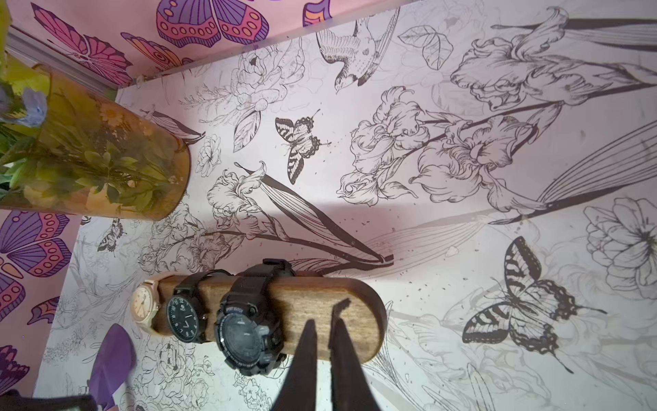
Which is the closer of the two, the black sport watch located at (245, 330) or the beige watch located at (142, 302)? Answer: The black sport watch is the nearer one.
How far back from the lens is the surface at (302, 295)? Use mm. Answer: I'd say 162 mm.
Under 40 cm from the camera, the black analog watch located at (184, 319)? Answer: yep
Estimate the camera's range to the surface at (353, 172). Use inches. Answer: That's 10.2 in.
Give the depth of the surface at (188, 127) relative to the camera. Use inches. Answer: Around 15.8 in.
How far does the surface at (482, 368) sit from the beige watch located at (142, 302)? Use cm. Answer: About 30.2 cm apart.
